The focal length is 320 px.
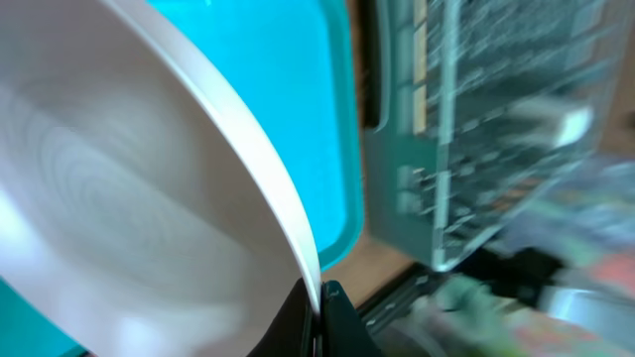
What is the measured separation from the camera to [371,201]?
16.20 inches

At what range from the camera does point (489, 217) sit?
18.08 inches

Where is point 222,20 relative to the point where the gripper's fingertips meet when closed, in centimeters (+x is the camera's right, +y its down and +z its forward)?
(-7.2, -15.6, 15.0)

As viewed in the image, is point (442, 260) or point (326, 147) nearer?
point (326, 147)

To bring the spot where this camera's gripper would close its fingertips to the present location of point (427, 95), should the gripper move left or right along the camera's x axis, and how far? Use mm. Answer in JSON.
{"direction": "right", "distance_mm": 104}

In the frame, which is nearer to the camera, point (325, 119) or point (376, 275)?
point (325, 119)

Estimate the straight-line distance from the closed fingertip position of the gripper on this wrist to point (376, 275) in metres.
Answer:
0.404

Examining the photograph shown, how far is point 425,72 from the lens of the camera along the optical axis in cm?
29.9

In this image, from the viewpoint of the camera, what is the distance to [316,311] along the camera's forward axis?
0.075 meters

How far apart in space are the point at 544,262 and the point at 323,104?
0.399 meters

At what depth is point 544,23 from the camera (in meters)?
0.524

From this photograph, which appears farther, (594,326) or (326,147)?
(594,326)

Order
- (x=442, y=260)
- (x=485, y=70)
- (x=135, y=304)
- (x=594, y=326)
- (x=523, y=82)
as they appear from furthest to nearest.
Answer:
(x=523, y=82) > (x=485, y=70) > (x=594, y=326) > (x=442, y=260) > (x=135, y=304)

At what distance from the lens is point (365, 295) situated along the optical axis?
47.1cm

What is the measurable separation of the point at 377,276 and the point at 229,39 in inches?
14.71

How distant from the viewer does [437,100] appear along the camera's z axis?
299 millimetres

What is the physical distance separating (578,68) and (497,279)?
41.8 centimetres

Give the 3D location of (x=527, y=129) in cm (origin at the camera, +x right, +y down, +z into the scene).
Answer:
(32.3, -7.8, 49.5)

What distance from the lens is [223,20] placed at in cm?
24.6

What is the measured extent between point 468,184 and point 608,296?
0.709 feet

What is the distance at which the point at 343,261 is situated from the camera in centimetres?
42.0

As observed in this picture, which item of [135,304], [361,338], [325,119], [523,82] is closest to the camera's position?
[361,338]

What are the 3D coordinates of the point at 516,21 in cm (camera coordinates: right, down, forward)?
(30.2, -24.2, 48.6)

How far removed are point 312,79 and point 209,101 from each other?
259mm

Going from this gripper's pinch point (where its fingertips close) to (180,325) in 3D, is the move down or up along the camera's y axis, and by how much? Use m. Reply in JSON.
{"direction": "down", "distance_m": 0.036}

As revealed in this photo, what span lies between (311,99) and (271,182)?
0.255 metres

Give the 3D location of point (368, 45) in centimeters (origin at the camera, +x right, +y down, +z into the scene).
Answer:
(5.3, -14.3, 34.1)
